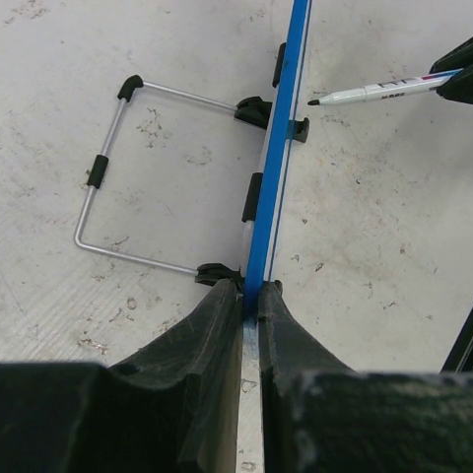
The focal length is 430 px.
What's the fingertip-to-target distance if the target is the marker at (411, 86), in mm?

I estimate 184 millimeters.

